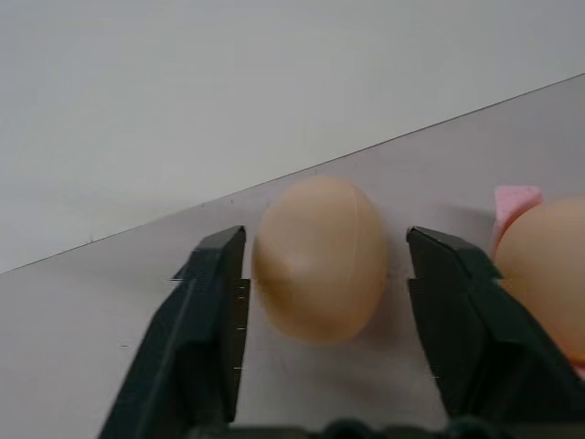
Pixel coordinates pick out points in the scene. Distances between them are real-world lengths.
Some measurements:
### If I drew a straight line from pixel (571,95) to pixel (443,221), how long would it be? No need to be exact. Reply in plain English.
The estimated distance from pixel (443,221) to pixel (571,95) is 85 mm.

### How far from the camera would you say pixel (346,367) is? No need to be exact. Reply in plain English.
The camera is separated from pixel (346,367) by 93 mm.

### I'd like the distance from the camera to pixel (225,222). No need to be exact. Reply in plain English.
From where the picture was taken, pixel (225,222) is about 133 mm away.

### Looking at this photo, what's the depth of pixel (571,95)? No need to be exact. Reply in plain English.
Pixel (571,95) is at a depth of 146 mm.

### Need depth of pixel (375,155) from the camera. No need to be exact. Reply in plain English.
The distance from the camera to pixel (375,155) is 141 mm.

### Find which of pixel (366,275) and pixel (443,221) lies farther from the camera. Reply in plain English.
Of the pair pixel (366,275) and pixel (443,221), the one farther out is pixel (443,221).

